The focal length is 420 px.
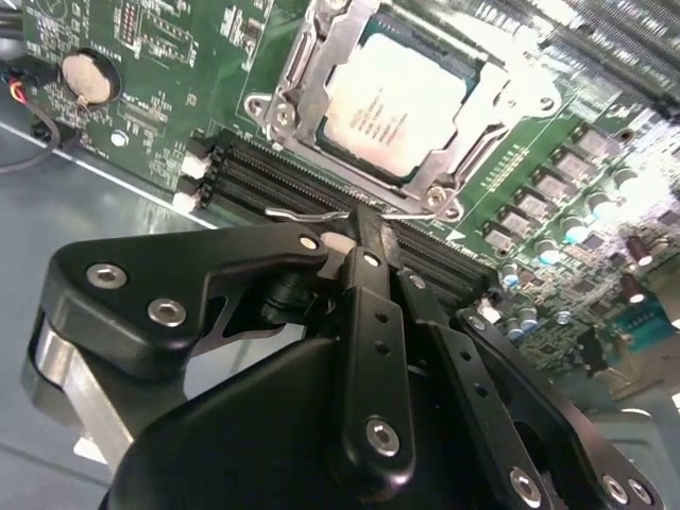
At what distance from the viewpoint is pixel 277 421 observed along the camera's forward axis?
66 mm

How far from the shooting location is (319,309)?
113 millimetres

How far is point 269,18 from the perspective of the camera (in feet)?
0.492

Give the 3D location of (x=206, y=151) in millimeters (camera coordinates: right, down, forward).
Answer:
(-54, -41, 171)

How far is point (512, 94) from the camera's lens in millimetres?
147

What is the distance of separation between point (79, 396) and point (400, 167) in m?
0.134

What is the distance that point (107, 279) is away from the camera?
0.229 ft

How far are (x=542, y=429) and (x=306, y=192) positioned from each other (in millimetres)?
133

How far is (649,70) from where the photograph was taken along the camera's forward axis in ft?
0.450

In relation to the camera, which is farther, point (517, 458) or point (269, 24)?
point (269, 24)

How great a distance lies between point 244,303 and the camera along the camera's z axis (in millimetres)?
106

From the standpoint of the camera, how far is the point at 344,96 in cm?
15.5

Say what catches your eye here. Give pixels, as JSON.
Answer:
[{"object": "thin wire lever", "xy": [303, 218]}]

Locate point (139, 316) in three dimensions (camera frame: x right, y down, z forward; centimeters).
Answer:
(-3.2, 1.0, 6.7)

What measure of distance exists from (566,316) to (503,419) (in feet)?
0.518

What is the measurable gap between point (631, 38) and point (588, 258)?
0.093 m

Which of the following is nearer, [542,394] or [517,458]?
[517,458]

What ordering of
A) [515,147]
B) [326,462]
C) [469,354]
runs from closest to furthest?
[326,462], [469,354], [515,147]
